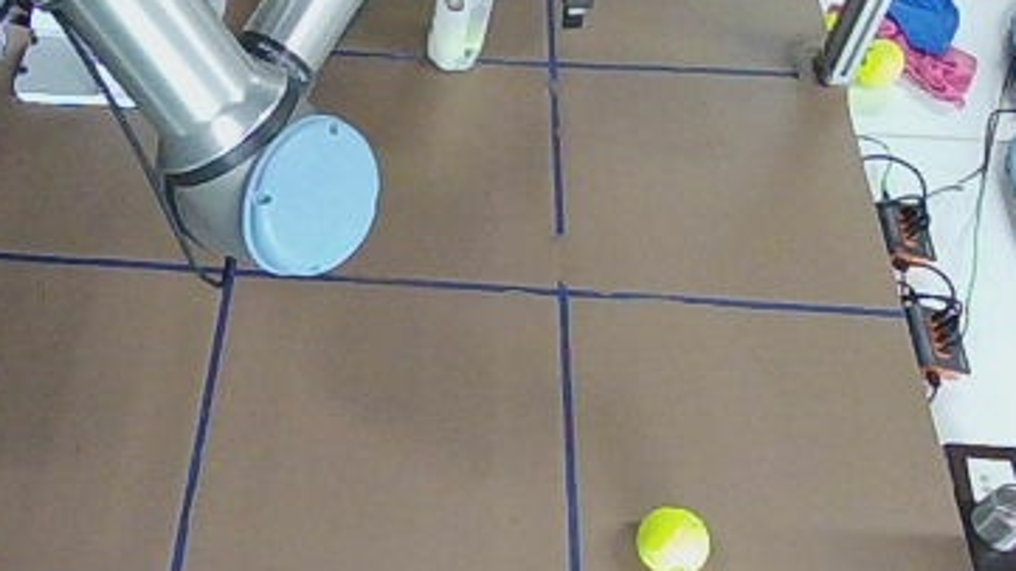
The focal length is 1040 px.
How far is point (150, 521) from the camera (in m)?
1.07
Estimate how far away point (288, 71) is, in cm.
88.5
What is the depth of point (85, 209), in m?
1.31
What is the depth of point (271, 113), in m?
0.72
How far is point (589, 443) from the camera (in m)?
1.12
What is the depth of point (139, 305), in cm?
122.6
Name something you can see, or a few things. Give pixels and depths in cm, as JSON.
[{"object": "small metal cup", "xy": [1011, 513], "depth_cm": 109.4}, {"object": "black orange connector strip", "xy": [935, 327], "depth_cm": 128.7}, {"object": "blue cloth", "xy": [924, 12], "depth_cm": 166.9}]
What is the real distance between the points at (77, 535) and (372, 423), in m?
0.33
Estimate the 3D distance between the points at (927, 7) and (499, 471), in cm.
116.9
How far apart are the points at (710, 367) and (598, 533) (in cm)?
25.3
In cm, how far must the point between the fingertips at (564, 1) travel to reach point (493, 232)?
29.9
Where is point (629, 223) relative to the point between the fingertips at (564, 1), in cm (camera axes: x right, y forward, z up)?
11.7, 18.8, -22.3
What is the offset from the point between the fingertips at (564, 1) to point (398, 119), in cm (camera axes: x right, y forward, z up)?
-16.9, 29.3, -7.3
